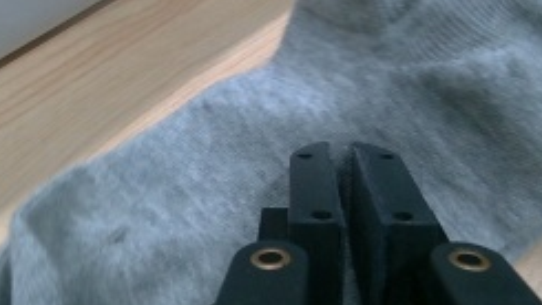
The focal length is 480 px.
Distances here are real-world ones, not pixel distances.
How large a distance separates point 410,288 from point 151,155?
62 millimetres

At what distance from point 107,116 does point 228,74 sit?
0.04 metres

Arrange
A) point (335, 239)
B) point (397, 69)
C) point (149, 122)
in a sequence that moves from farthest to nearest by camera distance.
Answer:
point (149, 122), point (397, 69), point (335, 239)

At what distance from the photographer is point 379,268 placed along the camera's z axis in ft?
0.24

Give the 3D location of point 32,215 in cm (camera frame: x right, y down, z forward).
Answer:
(-4.7, 1.2, 9.6)

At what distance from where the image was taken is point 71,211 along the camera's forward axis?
0.323ft

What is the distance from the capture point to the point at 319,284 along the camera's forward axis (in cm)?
7.2

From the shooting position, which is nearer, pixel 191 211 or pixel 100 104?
pixel 191 211

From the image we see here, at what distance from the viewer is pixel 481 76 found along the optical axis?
0.09 m

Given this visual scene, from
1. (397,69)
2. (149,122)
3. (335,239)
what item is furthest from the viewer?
(149,122)

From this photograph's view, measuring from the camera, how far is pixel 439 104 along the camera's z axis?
9.2 centimetres

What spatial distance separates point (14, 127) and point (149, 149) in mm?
51

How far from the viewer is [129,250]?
95 mm

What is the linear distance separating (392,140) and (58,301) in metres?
0.07

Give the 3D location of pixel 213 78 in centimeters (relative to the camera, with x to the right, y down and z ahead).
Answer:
(-1.7, -2.2, 14.1)

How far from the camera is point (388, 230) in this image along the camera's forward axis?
0.07 meters

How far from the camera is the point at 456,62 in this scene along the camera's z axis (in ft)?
0.29

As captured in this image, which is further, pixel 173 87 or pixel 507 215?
pixel 173 87

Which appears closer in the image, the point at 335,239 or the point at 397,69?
the point at 335,239

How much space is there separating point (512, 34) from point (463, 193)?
0.106ft

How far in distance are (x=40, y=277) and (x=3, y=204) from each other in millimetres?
41

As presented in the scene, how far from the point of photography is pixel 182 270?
0.303 feet

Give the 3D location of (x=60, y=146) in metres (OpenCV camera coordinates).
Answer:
(-0.056, -0.001, 0.130)
